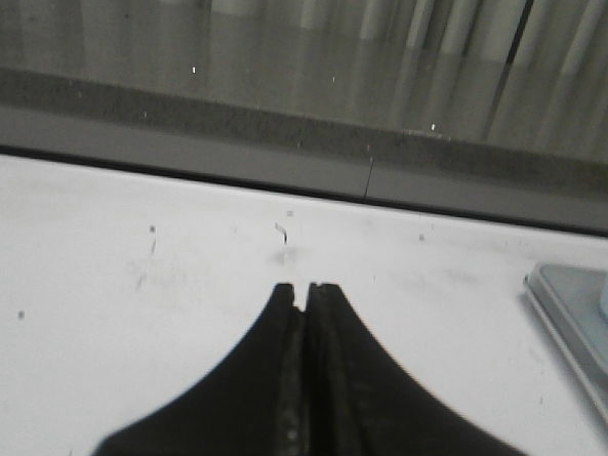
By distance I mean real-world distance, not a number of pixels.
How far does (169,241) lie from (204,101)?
0.162m

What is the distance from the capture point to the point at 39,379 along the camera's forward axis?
313 mm

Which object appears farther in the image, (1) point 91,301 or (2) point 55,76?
(2) point 55,76

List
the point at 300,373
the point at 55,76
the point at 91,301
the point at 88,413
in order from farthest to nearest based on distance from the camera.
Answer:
the point at 55,76
the point at 91,301
the point at 88,413
the point at 300,373

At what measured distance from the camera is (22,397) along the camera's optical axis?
0.987 feet

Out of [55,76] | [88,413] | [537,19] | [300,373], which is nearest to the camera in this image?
[300,373]

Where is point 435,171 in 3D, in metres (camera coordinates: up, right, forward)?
(0.065, 0.152, 0.576)

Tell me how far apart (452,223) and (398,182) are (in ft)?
0.266

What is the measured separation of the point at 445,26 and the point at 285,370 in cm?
119.0

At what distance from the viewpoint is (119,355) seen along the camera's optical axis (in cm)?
34.0

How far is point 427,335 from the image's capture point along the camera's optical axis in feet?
1.340

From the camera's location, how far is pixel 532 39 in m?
1.116

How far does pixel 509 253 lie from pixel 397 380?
519mm

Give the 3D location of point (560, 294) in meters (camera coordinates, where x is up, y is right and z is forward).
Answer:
(-0.055, 0.214, 0.423)

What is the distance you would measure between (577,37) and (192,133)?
38.45 inches

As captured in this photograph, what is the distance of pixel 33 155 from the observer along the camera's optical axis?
56.9cm

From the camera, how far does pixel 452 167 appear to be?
57.3 centimetres

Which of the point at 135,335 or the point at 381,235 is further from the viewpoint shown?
the point at 381,235

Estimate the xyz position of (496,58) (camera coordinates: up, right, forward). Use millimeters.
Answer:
(389, 443, 1140)

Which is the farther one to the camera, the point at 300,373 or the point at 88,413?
the point at 88,413

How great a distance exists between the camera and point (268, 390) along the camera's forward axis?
0.074 meters

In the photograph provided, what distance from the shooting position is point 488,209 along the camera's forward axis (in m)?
0.613

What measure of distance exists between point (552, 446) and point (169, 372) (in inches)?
9.91
